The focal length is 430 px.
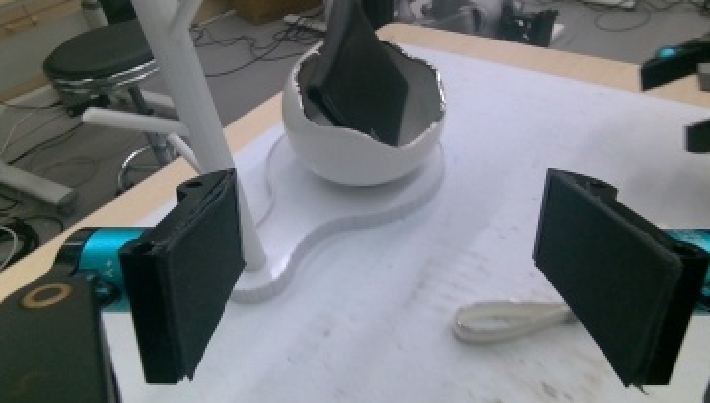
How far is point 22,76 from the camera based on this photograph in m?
1.515

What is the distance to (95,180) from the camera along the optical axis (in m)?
1.501

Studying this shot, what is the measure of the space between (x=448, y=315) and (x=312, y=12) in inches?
105.70

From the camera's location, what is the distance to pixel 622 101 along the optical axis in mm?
466

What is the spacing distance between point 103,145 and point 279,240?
65.03 inches

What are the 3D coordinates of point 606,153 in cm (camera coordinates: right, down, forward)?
(23.7, -4.6, 40.2)

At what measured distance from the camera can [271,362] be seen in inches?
10.83

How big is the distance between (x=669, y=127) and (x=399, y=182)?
0.287 meters

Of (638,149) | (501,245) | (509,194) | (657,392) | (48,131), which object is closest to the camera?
(657,392)

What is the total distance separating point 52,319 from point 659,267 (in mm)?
92

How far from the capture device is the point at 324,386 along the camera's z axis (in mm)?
261

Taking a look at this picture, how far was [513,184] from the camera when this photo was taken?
38.0cm

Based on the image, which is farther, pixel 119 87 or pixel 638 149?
pixel 119 87

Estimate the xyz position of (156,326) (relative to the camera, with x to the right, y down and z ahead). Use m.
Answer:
(-0.033, 0.021, 0.072)

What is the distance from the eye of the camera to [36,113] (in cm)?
190.8

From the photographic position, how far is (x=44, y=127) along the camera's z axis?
1.815 m

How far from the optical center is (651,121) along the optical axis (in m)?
0.436

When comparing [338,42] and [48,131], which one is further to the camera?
[48,131]

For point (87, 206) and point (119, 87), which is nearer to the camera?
point (119, 87)

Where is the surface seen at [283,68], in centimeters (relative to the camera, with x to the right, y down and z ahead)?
(-35.5, -65.8, 209.5)

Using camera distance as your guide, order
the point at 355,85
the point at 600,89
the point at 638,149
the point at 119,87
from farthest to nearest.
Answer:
the point at 119,87 → the point at 600,89 → the point at 638,149 → the point at 355,85

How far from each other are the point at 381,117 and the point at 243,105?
5.346 ft
